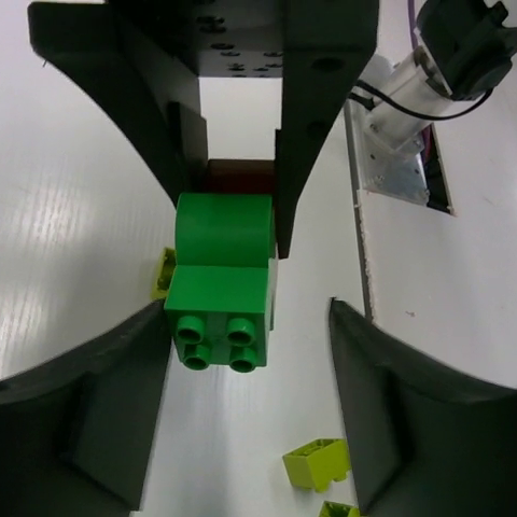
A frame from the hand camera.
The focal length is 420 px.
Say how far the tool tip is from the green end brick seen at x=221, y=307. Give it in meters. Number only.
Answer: 0.020
